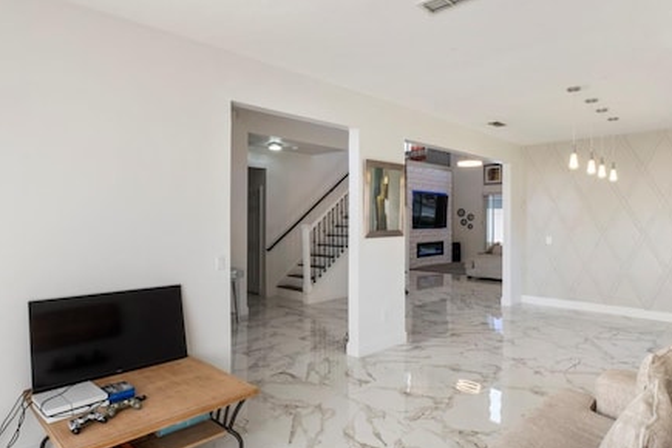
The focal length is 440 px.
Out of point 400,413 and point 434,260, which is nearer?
point 400,413

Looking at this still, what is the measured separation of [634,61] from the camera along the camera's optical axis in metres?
3.30

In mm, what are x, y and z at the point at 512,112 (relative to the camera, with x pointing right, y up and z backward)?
(2103, 1339, -5017)

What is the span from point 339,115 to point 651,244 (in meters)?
5.06

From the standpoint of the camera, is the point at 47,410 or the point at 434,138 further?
the point at 434,138

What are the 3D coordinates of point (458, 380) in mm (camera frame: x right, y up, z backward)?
(1104, -1397, -3921)

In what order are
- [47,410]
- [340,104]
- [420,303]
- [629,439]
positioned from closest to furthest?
[629,439], [47,410], [340,104], [420,303]

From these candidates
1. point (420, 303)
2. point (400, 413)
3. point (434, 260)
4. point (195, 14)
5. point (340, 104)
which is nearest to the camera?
point (195, 14)

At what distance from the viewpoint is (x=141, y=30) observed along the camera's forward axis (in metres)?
2.92

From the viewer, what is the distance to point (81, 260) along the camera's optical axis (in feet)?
8.99

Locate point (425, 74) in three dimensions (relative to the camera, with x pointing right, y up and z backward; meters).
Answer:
(0.80, 1.33, -3.77)

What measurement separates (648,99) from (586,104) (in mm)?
581

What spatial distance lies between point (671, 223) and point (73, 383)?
7.05 metres

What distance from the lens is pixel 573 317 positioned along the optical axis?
6273 millimetres

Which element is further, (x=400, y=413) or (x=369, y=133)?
(x=369, y=133)

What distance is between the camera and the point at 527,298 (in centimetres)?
729

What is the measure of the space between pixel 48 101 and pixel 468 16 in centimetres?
257

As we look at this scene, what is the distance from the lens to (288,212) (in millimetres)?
8242

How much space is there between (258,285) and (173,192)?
5.44 m

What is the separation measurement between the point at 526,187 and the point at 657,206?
1948mm

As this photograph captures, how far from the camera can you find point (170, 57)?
3041 millimetres

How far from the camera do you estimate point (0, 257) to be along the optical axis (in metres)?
2.49

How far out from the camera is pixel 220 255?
3323 millimetres
